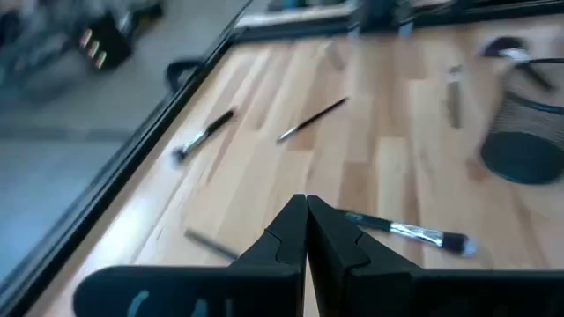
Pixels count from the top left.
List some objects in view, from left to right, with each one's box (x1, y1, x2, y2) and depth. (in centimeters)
thin black paintbrush: [172, 109, 234, 164], 43.7 cm
thin black paintbrush: [339, 210, 477, 257], 26.8 cm
thin black paintbrush: [447, 65, 461, 129], 41.7 cm
black mesh pencil cup: [480, 58, 564, 184], 27.7 cm

